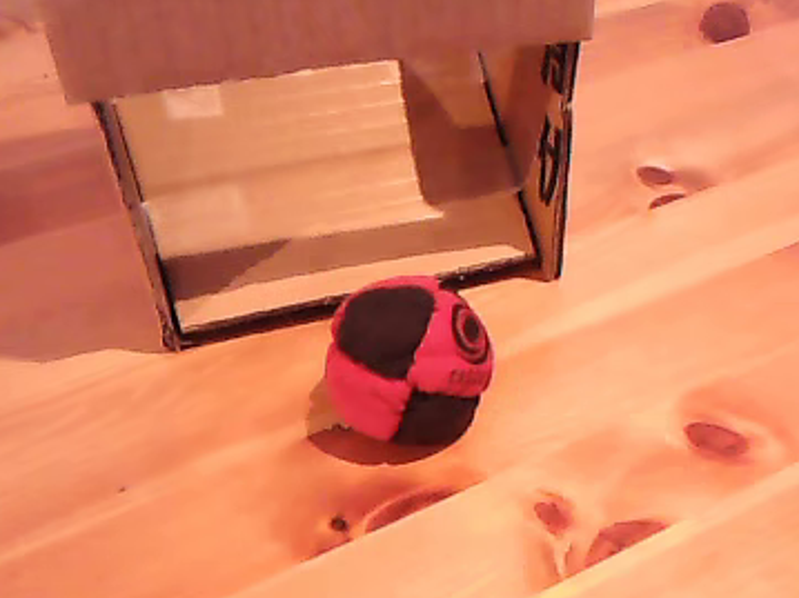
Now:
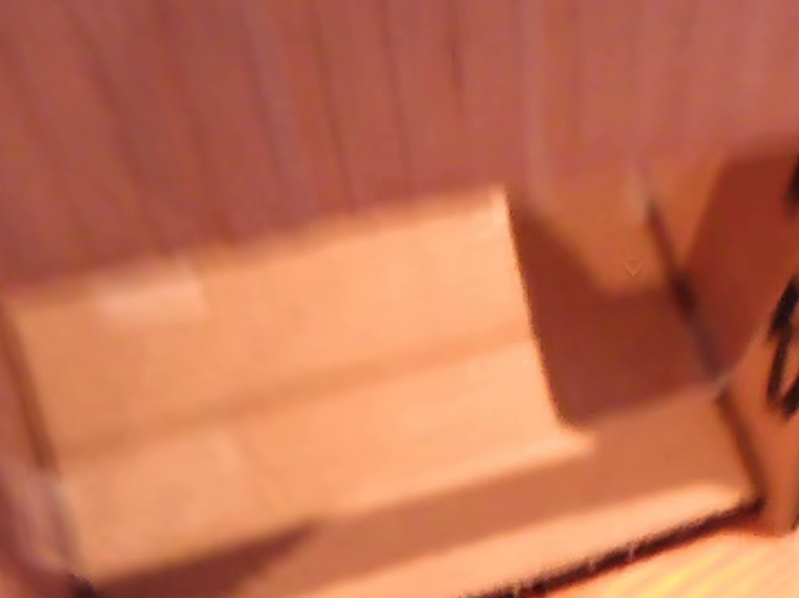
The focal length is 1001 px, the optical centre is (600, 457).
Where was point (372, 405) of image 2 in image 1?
[319, 181]
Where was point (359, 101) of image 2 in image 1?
[320, 18]
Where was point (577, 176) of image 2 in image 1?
[418, 58]
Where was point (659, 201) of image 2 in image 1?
[492, 77]
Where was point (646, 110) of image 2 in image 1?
[449, 30]
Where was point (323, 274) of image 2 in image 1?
[293, 104]
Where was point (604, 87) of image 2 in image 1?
[429, 19]
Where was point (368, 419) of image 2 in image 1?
[316, 188]
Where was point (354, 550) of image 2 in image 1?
[307, 259]
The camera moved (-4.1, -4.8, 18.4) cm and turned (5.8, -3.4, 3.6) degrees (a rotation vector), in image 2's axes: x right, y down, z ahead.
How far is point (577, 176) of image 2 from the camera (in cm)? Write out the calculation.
In image 1: (418, 58)
Lens distortion: small
Corrected for the turn = (418, 58) rotated by (-5.8, 3.4, -3.6) degrees = (463, 184)
Shift in x = 463 - 577 = -114 px
Pixels from centre = 463 - 600 = -137 px
Depth = (focal length × move right - pixels from centre × move ahead) / shift = (1001 × (-4.1) - (-137) × 18.4) / (-114) = (-4104.1 - (-2520.8)) / (-114) = -1583.3 / (-114) = 13.9 cm
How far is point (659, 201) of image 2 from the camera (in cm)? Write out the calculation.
In image 1: (492, 77)
Lens distortion: small
Corrected for the turn = (492, 77) rotated by (-5.8, 3.4, -3.6) degrees = (535, 196)
Shift in x = 535 - 659 = -124 px
Pixels from centre = 535 - 600 = -65 px
Depth = (focal length × move right - pixels from centre × move ahead) / shift = (1001 × (-4.1) - (-65) × 18.4) / (-124) = (-4104.1 - (-1196)) / (-124) = -2908.1 / (-124) = 23.5 cm
